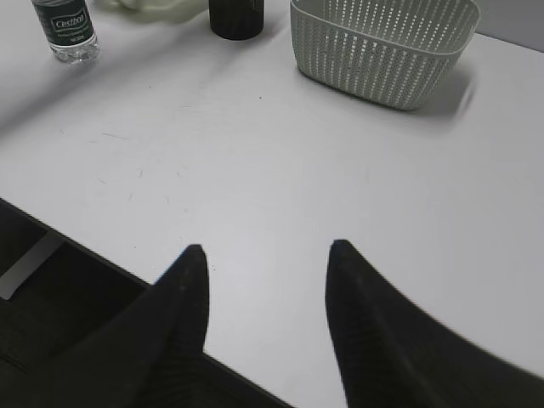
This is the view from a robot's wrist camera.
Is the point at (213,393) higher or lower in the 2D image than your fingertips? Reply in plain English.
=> In the 2D image, the point at (213,393) appears lower than the fingertips.
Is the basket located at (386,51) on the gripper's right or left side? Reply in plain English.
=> From the hand's current position, the basket is to the right.
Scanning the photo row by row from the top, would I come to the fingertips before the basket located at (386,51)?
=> No.
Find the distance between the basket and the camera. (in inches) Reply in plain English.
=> The basket is at a depth of 18.0 inches.
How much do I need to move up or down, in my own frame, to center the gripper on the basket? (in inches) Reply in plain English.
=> In the end effector's frame, the basket's up/down displacement from the approach line is 0.8 inches up.
